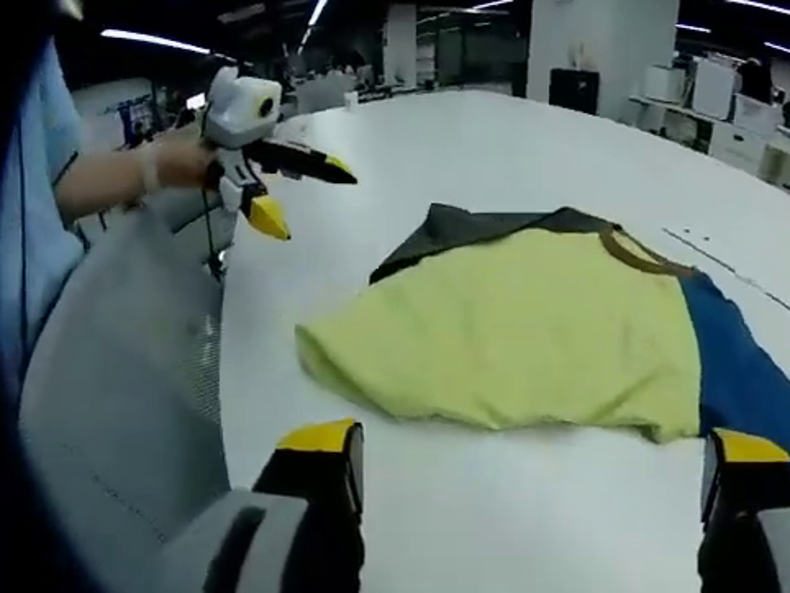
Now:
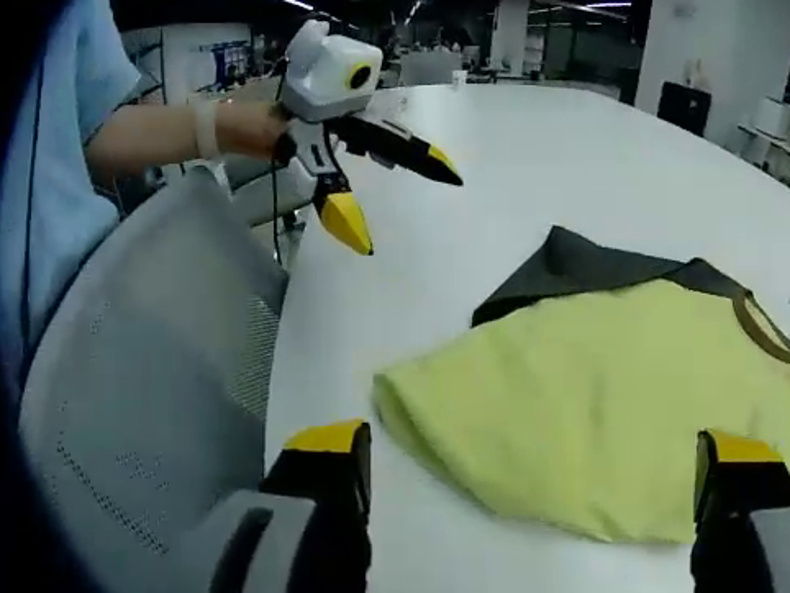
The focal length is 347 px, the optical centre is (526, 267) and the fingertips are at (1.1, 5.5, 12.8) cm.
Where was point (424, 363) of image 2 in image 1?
[335, 314]
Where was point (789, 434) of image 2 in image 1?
[668, 330]
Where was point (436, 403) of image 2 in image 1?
[348, 344]
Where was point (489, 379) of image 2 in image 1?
[384, 316]
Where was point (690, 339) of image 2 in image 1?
[558, 268]
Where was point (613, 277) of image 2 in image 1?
[483, 233]
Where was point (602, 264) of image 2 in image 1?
[475, 225]
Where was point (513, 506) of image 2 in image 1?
[414, 412]
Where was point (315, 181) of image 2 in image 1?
[241, 190]
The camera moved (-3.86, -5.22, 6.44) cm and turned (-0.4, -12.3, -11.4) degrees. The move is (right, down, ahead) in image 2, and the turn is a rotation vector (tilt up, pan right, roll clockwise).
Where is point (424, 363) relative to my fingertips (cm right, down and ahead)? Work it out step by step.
Match in image 1: (335, 314)
Lens distortion: large, but it has little effect on this depth
Corrected for the turn = (335, 314) rotated by (0.4, 12.3, 11.4) degrees = (418, 279)
Shift in y = 279 − 363 = -84 px
Pixels from centre = 279 − 267 = 12 px
Depth = (focal length × move down − pixels from centre × move ahead) ÷ shift = (347 × (-5.22) − 12 × 6.44) ÷ (-84) = (-1811.34 − 77.28) ÷ (-84) = -1888.62 ÷ (-84) = 22.5 cm
Right of the camera ≈ -7.0 cm
Down from the camera ≈ 6.6 cm
Offset = (right, down, depth) − fingertips = (-7.0, 6.6, 22.5) − (1.1, 5.5, 12.8) = (-8.1, 1.1, 9.7) cm
Between the fingers? no
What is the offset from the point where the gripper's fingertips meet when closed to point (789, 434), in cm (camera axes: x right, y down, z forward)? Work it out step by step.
Match in image 1: (668, 330)
Lens distortion: too large to triangulate
Depth by eye ≈ 19.6 cm
Right of the camera ≈ 21.3 cm
Down from the camera ≈ 13.6 cm
Offset = (right, down, depth) − fingertips = (21.3, 13.6, 19.6) − (1.1, 5.5, 12.8) = (20.2, 8.1, 6.8) cm
Between the fingers? no
